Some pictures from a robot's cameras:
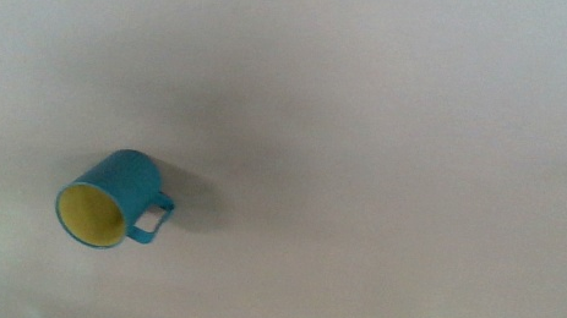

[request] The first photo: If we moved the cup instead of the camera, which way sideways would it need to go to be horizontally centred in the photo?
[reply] Right
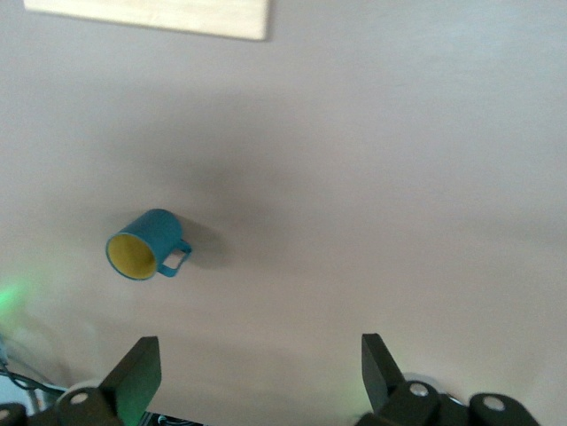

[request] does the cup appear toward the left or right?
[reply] Left
